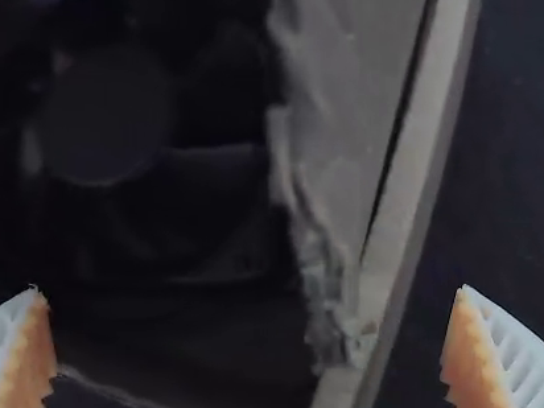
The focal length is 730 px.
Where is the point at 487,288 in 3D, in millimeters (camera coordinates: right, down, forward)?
(61, 24, 196)

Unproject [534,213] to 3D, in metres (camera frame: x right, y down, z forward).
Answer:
(0.076, 0.003, 0.198)

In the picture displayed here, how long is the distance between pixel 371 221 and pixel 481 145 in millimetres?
103

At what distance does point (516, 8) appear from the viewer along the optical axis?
213mm

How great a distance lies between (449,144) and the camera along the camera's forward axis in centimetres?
20.7

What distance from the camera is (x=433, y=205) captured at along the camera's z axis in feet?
0.662

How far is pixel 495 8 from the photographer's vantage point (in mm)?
215

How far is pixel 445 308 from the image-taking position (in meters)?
0.197

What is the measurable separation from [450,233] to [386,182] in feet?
0.303

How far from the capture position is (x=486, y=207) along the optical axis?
20.1cm

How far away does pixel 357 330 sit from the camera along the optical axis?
111 mm

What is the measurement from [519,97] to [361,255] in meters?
0.119

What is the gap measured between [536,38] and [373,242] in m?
0.130

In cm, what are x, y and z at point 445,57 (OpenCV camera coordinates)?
(3.0, -2.5, 11.9)

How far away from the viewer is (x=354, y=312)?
4.36 inches

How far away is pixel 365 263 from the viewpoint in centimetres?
11.4
